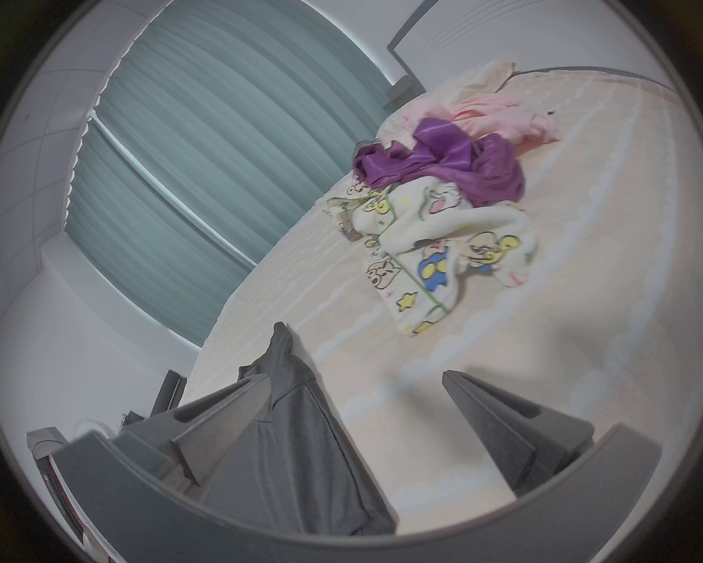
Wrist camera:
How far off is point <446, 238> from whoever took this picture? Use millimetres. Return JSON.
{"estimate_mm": 147}
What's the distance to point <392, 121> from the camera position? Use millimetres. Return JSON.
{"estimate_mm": 737}
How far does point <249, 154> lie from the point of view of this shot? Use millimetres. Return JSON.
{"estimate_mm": 1106}
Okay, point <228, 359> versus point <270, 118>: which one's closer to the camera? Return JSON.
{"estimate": "point <228, 359>"}
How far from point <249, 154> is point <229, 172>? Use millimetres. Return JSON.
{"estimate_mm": 205}
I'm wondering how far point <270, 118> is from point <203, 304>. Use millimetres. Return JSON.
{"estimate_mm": 1827}
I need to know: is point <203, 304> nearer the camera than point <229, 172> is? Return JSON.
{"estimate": false}
